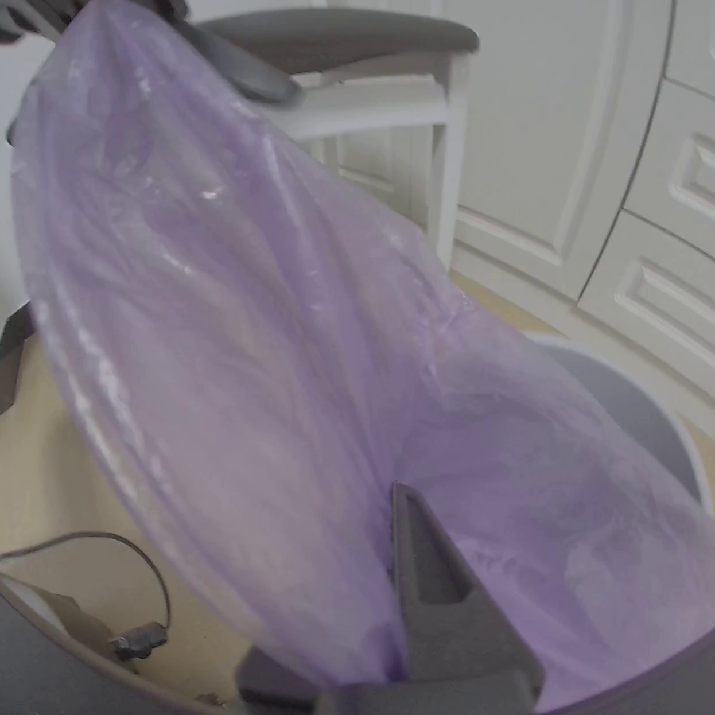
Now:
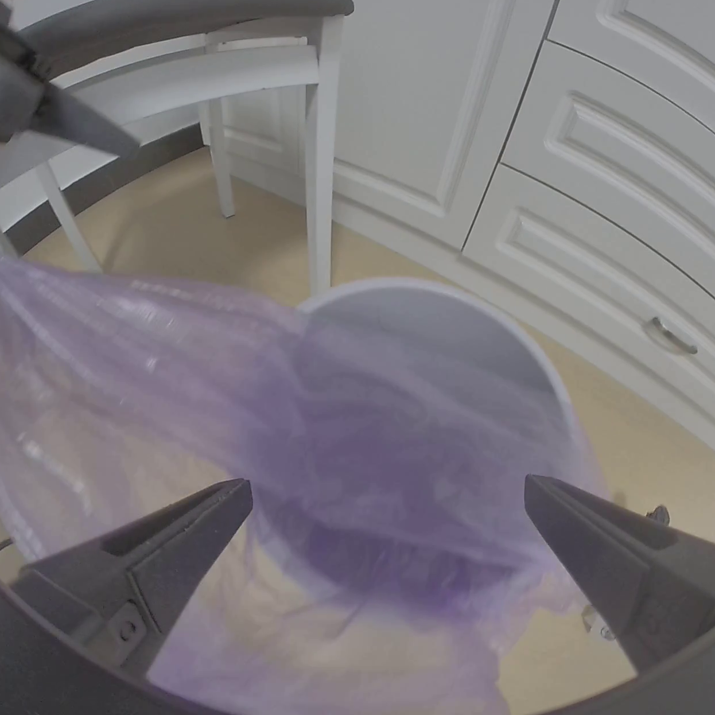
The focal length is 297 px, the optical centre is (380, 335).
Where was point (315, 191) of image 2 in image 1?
[438, 233]
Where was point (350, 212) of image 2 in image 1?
[466, 258]
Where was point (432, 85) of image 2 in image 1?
[551, 128]
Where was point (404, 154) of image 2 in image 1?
[521, 198]
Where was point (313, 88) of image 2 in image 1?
[441, 128]
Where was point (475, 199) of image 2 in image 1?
[595, 248]
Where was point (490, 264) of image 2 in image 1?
[607, 318]
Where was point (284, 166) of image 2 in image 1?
[395, 207]
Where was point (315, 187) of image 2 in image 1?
[438, 229]
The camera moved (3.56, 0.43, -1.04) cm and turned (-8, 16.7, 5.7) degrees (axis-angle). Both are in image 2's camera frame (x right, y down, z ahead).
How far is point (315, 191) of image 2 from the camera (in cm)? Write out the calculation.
Match in image 1: (438, 233)
Lens distortion: too large to triangulate
Estimated depth ≈ 34.0 cm
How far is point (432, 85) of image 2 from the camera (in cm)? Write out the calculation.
Match in image 1: (551, 128)
Lens distortion: too large to triangulate
Estimated depth ≈ 35.0 cm
